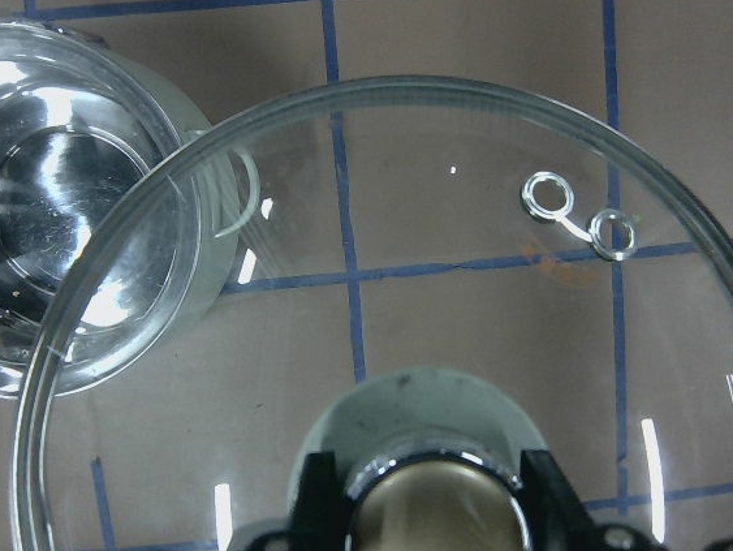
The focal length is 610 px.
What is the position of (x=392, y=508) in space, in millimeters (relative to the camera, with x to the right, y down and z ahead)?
(6, 49, 129)

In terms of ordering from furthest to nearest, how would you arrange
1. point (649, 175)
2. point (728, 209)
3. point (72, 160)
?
1. point (728, 209)
2. point (72, 160)
3. point (649, 175)

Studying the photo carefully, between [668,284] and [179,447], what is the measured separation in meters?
0.455

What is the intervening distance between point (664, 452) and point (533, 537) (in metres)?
0.493

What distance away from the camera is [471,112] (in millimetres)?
193

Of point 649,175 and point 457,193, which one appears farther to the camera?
point 457,193

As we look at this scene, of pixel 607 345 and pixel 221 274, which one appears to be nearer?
pixel 221 274

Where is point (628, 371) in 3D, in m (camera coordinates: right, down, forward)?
(0.239, 0.088, 0.548)

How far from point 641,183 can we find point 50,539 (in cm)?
21.4

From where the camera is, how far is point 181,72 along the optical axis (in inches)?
19.87

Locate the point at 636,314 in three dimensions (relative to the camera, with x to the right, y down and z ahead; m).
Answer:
(0.243, 0.035, 0.539)

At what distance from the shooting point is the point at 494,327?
54.1 cm

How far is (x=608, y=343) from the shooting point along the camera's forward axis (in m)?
0.544

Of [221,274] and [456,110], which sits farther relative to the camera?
[221,274]

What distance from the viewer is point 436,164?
0.474 m

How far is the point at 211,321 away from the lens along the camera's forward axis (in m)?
0.537

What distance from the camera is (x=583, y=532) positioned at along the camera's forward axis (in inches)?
4.50

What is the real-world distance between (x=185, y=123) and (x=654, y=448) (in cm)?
49.3

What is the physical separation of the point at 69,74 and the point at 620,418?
53.5 centimetres

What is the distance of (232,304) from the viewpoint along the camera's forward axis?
534 mm

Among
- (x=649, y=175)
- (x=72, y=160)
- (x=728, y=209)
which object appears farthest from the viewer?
(x=728, y=209)

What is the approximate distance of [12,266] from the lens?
0.481 m

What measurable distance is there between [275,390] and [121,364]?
168 mm
